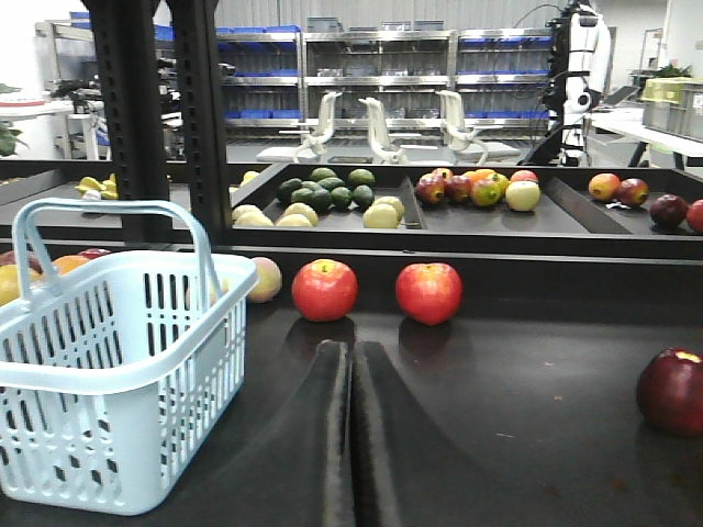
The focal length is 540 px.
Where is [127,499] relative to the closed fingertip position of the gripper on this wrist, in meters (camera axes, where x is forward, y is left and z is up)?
(0.327, 0.182, -0.175)

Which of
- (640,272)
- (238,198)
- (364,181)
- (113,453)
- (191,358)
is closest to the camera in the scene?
(113,453)

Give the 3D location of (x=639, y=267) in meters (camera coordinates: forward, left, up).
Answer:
(0.855, -0.451, -0.031)

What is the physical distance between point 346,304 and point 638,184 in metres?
0.992

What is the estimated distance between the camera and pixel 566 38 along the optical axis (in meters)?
2.252

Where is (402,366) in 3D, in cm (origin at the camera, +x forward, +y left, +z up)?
(69.6, -6.6, -15.2)

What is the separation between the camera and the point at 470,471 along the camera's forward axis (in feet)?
0.234

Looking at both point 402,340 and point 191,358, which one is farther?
point 402,340

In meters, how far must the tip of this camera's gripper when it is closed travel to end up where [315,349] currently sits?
0.631

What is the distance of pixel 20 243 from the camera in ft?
1.664

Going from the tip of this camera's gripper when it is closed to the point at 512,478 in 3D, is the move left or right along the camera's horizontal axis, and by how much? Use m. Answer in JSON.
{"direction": "right", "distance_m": 0.149}

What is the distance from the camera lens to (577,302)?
2.897 ft

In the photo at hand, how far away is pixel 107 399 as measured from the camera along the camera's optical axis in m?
0.407

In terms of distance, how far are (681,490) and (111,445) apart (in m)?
0.488

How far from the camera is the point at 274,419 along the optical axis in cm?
8.3

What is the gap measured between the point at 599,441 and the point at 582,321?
29.5cm

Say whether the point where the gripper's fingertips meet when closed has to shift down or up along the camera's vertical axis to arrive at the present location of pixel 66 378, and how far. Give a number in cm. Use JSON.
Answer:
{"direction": "down", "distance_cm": 6.2}

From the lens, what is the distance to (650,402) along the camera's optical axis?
0.556 meters

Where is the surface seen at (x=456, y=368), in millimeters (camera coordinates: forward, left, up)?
(692, -134, -154)

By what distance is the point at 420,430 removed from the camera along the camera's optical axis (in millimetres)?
82

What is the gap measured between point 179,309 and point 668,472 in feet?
1.773

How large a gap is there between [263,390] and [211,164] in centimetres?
44.2

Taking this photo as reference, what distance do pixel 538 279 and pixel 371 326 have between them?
292 mm

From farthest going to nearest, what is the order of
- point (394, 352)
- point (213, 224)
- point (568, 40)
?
1. point (568, 40)
2. point (213, 224)
3. point (394, 352)

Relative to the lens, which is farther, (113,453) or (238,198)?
(238,198)

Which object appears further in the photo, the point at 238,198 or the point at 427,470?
the point at 238,198

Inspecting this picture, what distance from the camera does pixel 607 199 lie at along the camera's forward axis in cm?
148.2
